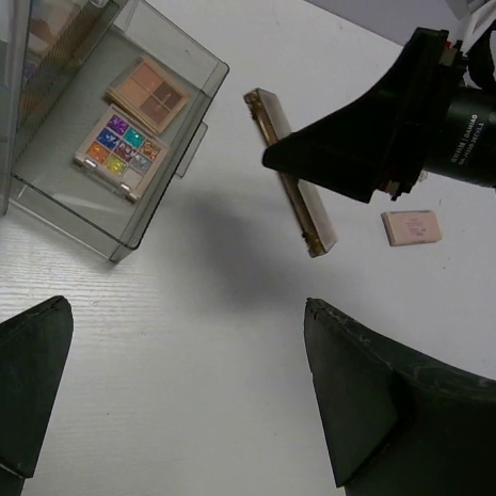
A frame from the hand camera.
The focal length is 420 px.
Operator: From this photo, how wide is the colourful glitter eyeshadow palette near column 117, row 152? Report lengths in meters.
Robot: 0.07
